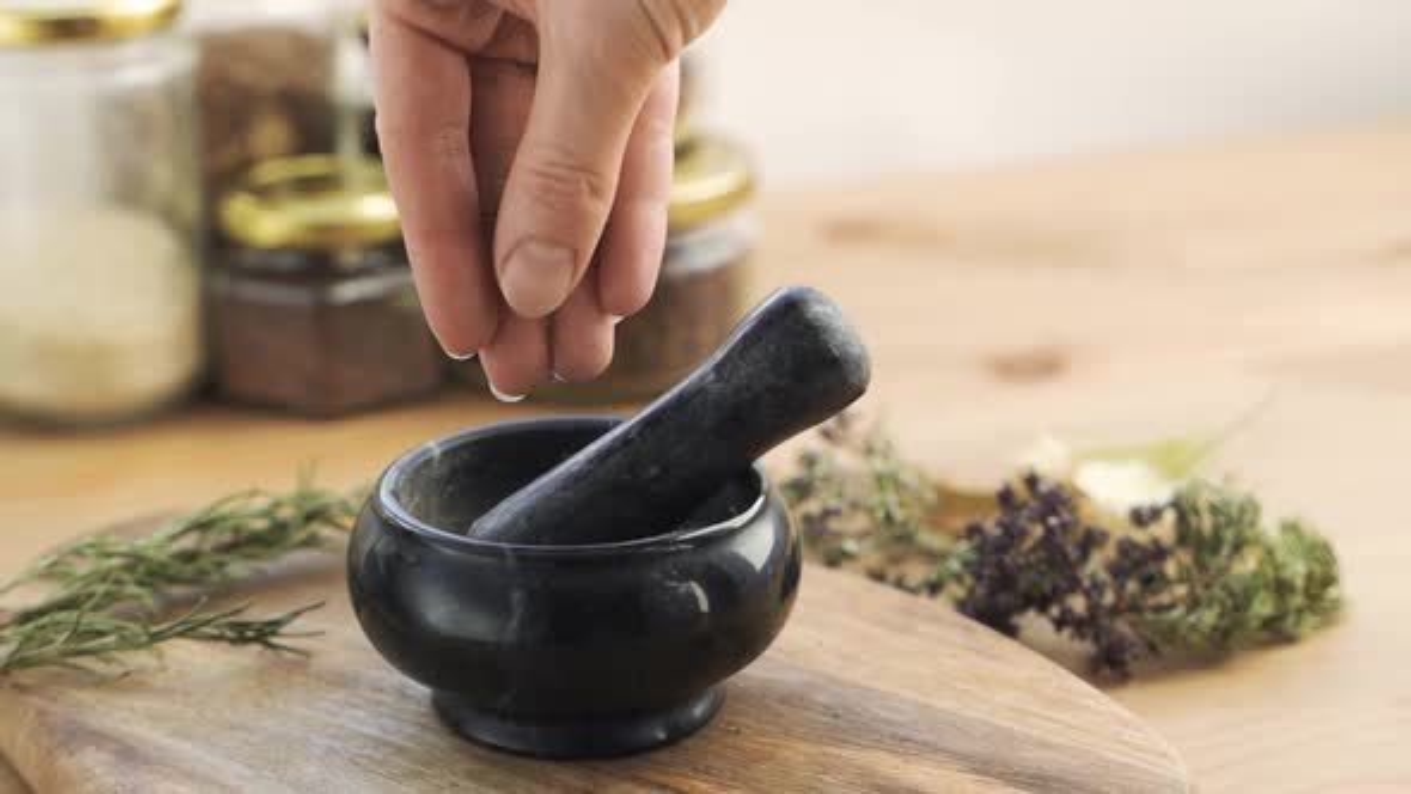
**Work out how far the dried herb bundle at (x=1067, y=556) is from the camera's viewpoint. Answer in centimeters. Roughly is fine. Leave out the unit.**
77

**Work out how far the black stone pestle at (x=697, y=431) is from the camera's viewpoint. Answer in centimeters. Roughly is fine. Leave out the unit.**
70

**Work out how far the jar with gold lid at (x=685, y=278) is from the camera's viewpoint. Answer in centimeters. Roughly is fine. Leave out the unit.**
96

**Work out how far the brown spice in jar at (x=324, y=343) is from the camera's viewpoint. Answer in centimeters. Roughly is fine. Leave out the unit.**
96

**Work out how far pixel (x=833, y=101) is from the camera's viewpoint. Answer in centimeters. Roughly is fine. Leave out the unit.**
126

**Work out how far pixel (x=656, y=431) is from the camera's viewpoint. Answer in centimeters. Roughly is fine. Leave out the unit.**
70

